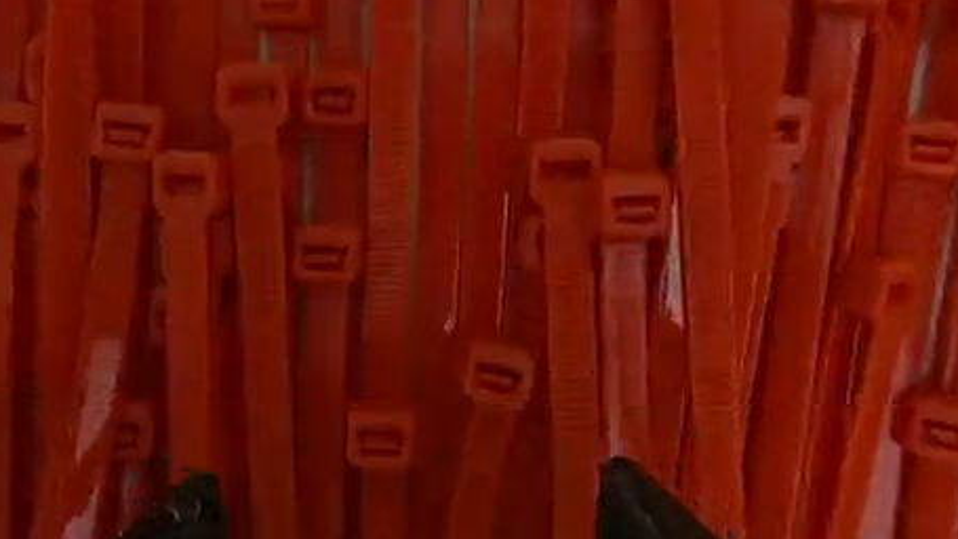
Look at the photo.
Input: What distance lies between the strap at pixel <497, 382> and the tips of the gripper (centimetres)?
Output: That's about 2.0 cm.
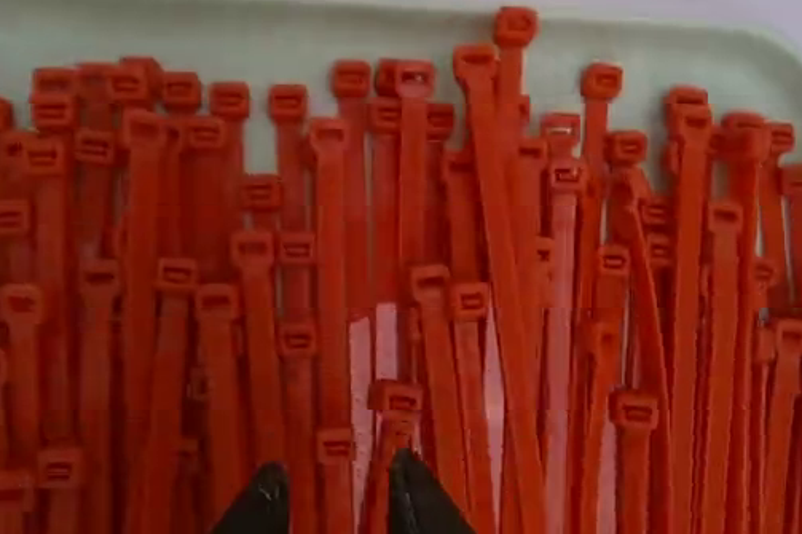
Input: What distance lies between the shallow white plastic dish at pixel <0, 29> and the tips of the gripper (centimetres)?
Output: That's about 12.8 cm.
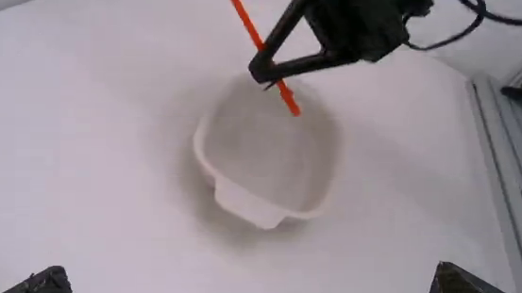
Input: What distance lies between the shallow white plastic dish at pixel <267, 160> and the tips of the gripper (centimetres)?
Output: That's about 30.9 cm.
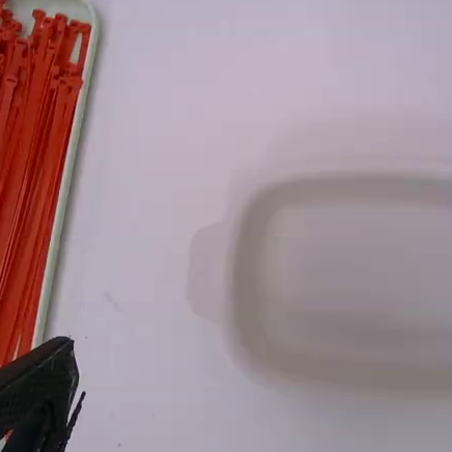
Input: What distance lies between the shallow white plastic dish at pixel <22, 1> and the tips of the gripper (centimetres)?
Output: That's about 41.2 cm.
